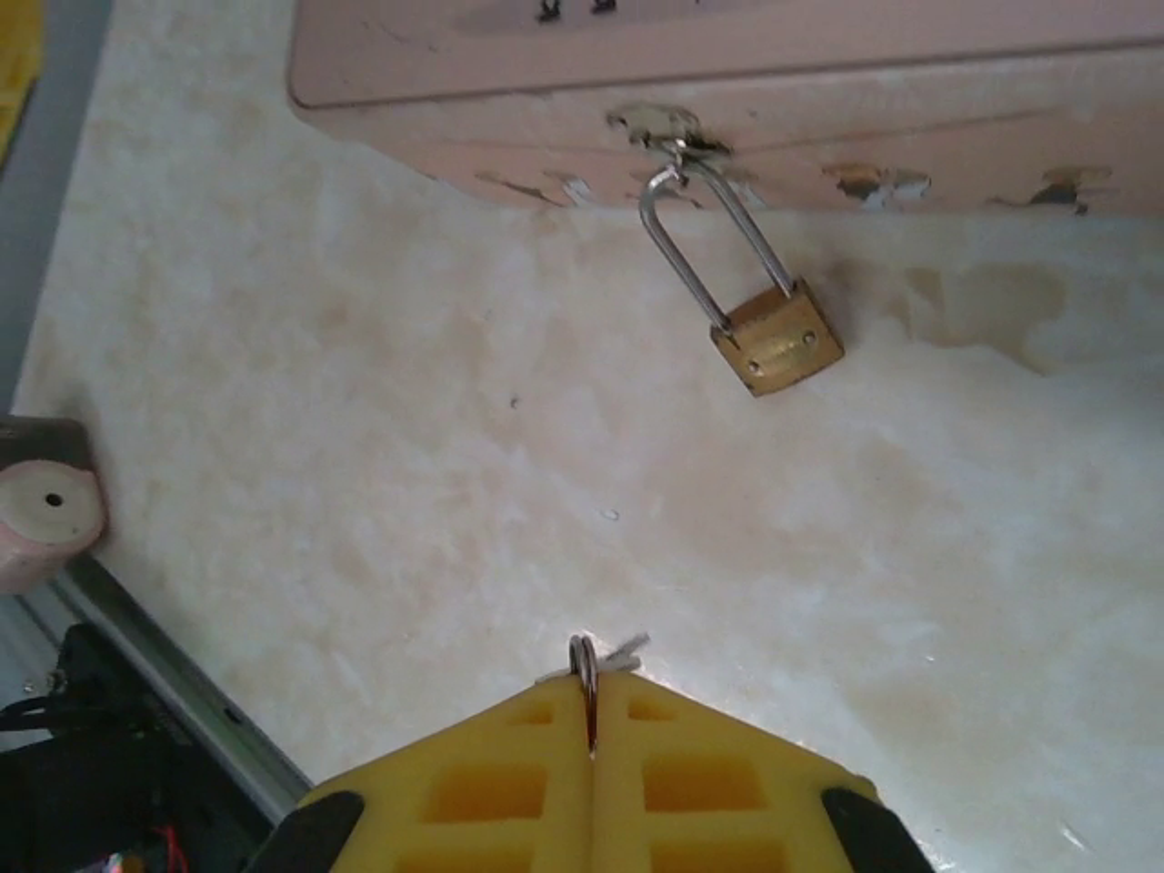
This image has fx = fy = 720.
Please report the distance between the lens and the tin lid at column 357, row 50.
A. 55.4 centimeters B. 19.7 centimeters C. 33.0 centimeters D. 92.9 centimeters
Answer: B. 19.7 centimeters
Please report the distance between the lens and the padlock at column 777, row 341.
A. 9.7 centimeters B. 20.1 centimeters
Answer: B. 20.1 centimeters
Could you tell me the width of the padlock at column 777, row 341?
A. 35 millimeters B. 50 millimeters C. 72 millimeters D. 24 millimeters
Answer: D. 24 millimeters
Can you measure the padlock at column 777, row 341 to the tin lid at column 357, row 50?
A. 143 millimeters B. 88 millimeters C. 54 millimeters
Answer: A. 143 millimeters
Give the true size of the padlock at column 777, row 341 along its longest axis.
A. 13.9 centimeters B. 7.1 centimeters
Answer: B. 7.1 centimeters
